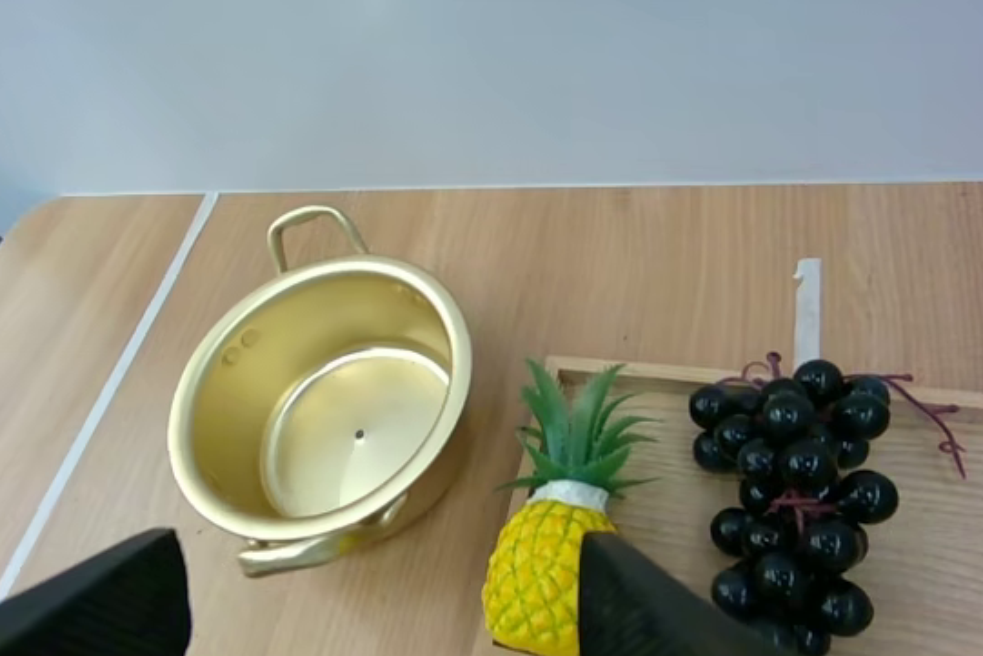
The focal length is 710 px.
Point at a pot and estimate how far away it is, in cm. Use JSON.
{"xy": [317, 417], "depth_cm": 43.0}
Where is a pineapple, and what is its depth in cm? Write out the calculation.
Location: (578, 453)
Opposite edges: (542, 654), (597, 374)
Size in the image = sqrt((597 - 542)^2 + (654 - 374)^2) = 285 px
Actual size ≈ 12.4 cm
Depth = focal length * actual size / size in the image = 710 * 12.4 / 285 = 30.9 cm
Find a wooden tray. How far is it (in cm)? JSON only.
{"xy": [947, 573], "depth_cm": 29.0}
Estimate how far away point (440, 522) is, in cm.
37.6
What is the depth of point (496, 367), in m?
0.417
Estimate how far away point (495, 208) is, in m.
0.485
